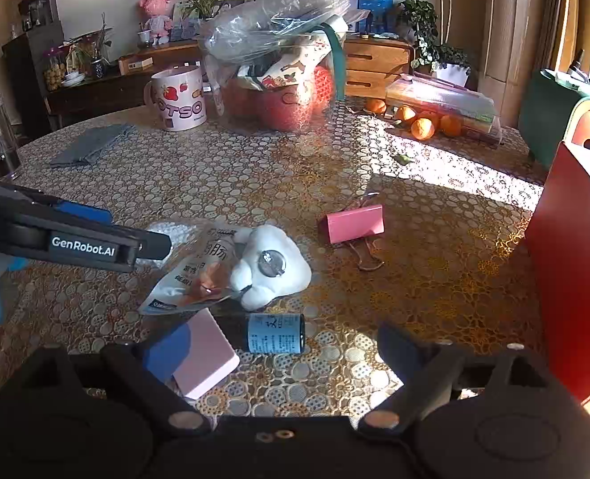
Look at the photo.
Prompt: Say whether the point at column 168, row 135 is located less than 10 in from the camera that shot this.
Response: No

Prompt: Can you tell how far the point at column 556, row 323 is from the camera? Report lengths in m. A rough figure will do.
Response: 0.18 m

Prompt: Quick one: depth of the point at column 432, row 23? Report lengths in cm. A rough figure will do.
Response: 133 cm

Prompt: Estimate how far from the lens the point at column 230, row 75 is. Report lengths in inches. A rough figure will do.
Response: 17 in

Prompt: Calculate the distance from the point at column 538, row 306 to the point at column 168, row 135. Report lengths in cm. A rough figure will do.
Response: 52 cm

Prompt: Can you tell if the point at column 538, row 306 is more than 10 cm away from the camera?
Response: Yes

